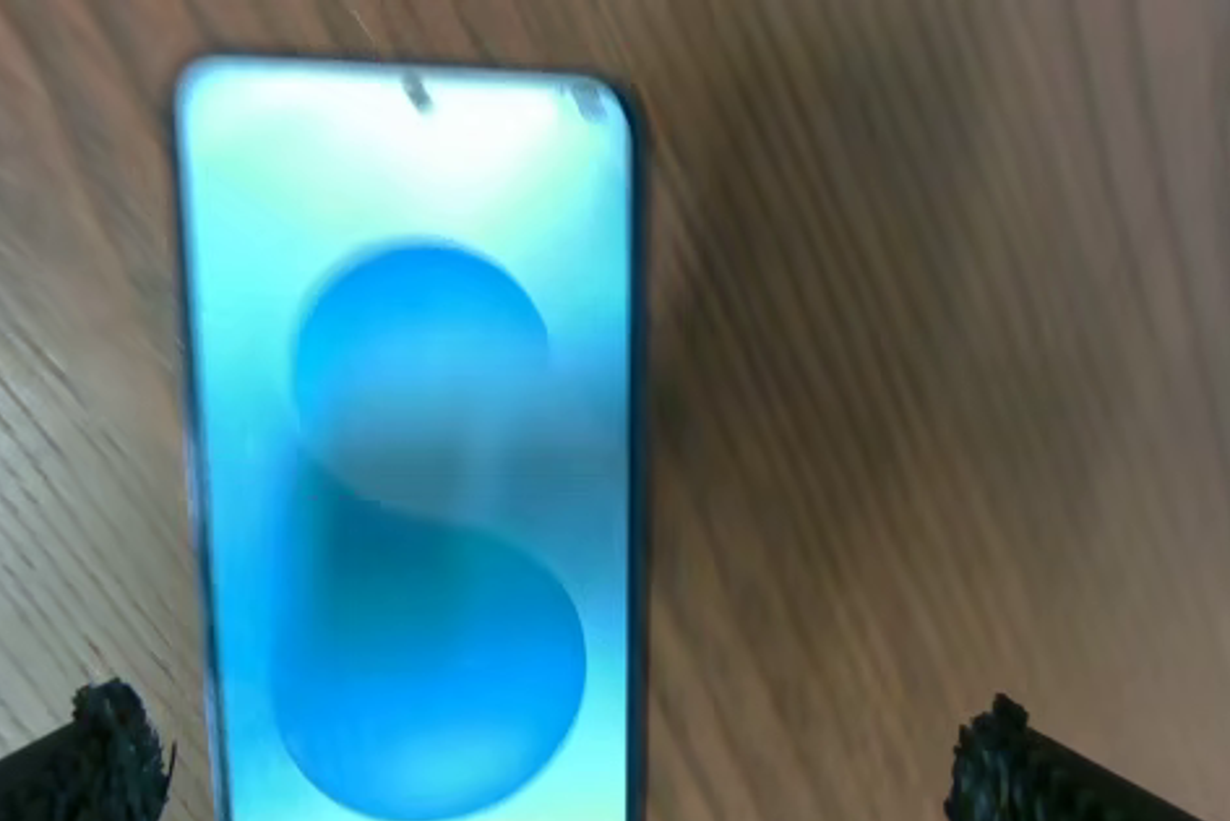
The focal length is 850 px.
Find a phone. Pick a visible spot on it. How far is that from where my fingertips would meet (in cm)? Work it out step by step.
Where the fingertips would meet: at (547, 770), depth ≈ 9.5 cm
Phone: at (410, 194), depth ≈ 13.9 cm
Ahead = object depth - fingertip depth = 13.9 - 9.5 = 4.4 cm
Right of the fingertips ≈ -2.3 cm
Down from the fingertips ≈ -7.9 cm
Total distance = √(ahead² + right² + down²) = √(4.4² + (-2.3)² + (-7.9)²) = 9.3 cm
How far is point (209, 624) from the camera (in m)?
0.142
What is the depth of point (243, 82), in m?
0.130
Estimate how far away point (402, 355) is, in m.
0.141
